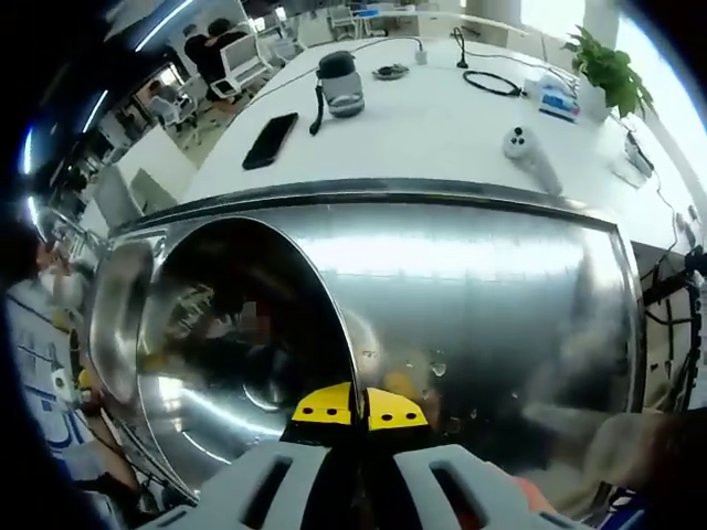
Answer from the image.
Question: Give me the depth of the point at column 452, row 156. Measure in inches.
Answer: 11.9 in or so.

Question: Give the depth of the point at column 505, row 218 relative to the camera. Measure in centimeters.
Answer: About 20.1 cm from the camera.

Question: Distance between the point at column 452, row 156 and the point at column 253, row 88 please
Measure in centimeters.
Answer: About 278.8 cm.

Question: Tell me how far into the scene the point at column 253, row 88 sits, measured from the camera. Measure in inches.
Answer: The point at column 253, row 88 sits about 70.9 in away.

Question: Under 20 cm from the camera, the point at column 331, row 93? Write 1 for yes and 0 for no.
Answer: 0

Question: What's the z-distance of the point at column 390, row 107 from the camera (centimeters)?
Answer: That's 37.4 cm.

